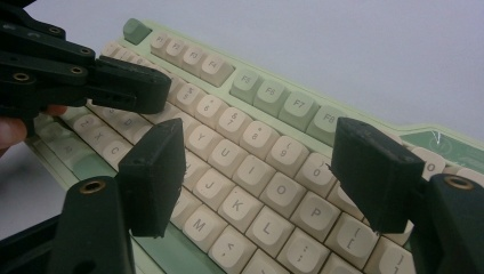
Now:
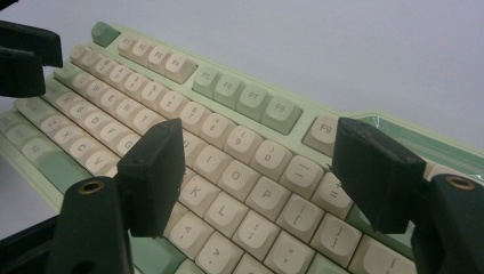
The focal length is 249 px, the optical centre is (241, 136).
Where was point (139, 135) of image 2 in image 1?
hidden
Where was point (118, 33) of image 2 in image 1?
[149, 31]
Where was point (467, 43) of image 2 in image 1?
out of view
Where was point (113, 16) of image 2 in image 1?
[141, 12]
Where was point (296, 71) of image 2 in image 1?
[335, 76]
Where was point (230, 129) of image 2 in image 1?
[273, 139]
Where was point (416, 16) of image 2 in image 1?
[469, 18]
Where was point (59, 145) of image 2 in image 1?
[92, 147]
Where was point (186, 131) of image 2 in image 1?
[225, 139]
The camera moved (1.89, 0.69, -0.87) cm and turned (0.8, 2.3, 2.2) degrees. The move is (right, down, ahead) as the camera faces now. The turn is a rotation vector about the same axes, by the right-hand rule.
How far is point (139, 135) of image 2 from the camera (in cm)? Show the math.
Match in image 1: hidden, so can't triangulate
Depth ≈ 16.4 cm
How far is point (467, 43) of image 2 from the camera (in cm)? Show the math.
Match in image 1: out of view, so can't triangulate
Depth ≈ 19.7 cm
